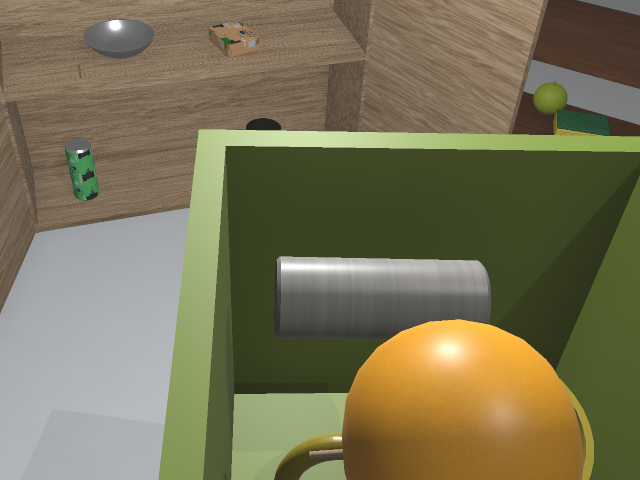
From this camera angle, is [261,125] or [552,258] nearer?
[552,258]

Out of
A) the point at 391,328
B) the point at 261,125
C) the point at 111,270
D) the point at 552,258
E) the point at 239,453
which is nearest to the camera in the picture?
the point at 391,328

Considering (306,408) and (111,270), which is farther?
(111,270)

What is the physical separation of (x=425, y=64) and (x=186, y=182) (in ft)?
1.995

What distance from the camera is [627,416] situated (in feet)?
1.092

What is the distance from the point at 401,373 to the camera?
209 mm

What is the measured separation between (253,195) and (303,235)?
3.2cm

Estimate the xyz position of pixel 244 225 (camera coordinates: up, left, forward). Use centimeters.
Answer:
(0.6, 3.3, 33.1)

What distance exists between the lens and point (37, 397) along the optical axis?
1272 millimetres

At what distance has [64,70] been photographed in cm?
142.6

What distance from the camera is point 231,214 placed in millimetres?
326

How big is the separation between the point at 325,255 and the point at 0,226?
1192mm

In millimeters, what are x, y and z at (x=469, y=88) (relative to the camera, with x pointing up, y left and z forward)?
(279, -275, 1378)

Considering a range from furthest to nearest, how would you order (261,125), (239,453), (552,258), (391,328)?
(261,125) > (239,453) > (552,258) > (391,328)

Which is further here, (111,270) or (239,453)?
(111,270)

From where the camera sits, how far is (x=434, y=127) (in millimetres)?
1490

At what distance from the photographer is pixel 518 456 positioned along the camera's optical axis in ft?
0.634

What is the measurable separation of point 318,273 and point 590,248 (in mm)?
142

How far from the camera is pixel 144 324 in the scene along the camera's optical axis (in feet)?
4.606

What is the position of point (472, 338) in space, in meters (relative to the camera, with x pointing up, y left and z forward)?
(-0.028, -0.044, 0.214)

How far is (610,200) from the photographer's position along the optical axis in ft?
1.090

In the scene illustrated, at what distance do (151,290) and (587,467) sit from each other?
1.273 metres

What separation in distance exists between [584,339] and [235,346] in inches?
6.98
